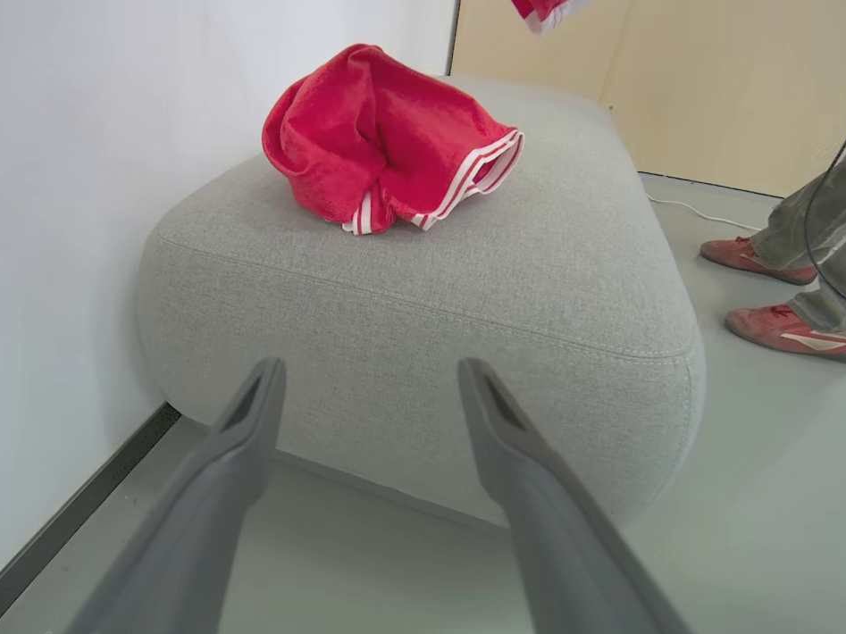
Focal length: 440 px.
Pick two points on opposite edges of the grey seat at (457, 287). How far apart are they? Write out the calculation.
Actual size ≈ 49.4 cm
Opposite edges: (179, 202), (705, 364)
Size in pixels = sqrt((705 - 179)^2 + (364 - 202)^2) = 550 px
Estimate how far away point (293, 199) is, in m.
0.420
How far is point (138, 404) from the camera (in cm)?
56.7
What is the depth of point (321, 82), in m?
0.362
